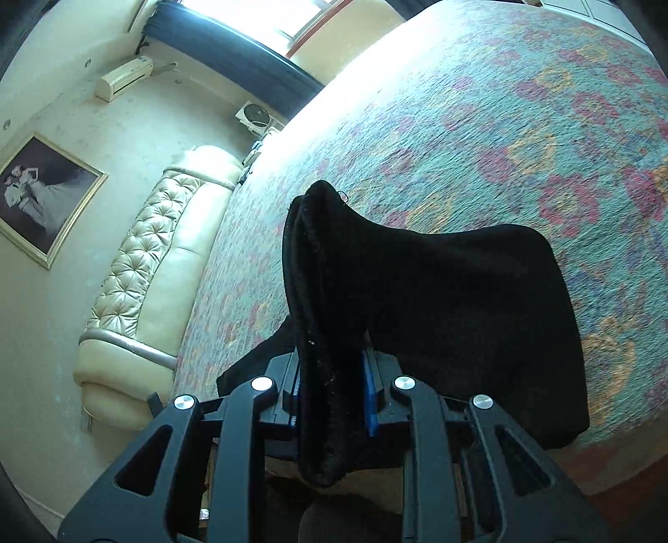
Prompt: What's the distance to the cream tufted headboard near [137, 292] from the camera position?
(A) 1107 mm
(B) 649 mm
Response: (A)

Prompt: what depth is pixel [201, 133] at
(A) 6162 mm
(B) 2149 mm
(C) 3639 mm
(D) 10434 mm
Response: (B)

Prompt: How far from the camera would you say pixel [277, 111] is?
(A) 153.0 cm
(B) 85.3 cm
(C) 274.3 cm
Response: (C)

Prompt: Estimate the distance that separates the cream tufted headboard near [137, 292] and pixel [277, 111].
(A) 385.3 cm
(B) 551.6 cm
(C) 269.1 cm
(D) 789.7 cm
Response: (C)

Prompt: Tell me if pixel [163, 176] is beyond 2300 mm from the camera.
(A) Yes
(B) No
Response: (B)

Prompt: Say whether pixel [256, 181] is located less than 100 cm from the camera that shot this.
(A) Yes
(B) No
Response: (B)

